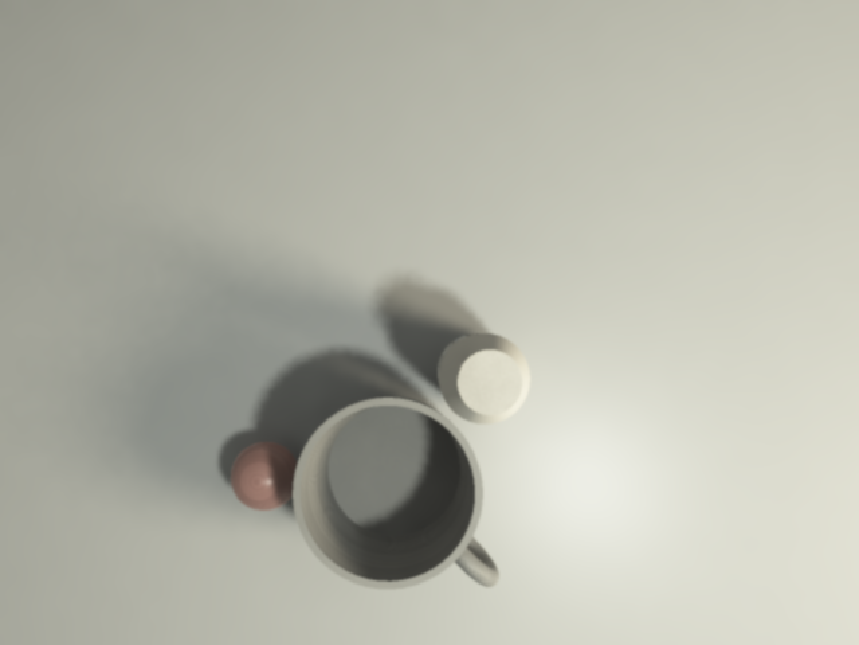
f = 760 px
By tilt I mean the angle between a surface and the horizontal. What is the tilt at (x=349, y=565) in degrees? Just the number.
86
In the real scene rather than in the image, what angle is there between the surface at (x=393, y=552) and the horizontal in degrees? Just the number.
86
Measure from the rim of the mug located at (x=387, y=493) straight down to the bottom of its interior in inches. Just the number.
3
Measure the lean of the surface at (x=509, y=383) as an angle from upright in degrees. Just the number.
90
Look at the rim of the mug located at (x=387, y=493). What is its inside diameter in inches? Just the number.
4
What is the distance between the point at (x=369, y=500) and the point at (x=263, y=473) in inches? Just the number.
3
